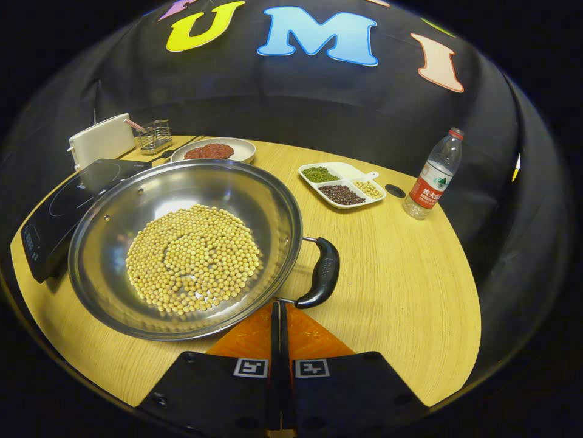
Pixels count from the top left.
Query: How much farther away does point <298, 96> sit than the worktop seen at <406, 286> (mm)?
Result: 259
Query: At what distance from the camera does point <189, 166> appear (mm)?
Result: 263
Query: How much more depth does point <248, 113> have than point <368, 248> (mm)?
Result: 269
